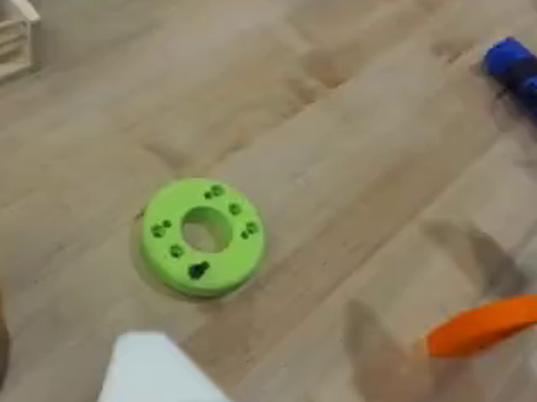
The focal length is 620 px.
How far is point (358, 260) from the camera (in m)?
0.50
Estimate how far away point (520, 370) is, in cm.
50.5
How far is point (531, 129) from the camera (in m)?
0.64
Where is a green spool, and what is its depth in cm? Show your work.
Location: (202, 274)
Edges: (142, 237), (264, 237)
Apparent span = 264 - 142 = 122 px
Physical span ≈ 8.6 cm
Depth = focal length * physical span / apparent span = 620 * 8.6 / 122 = 43.7 cm
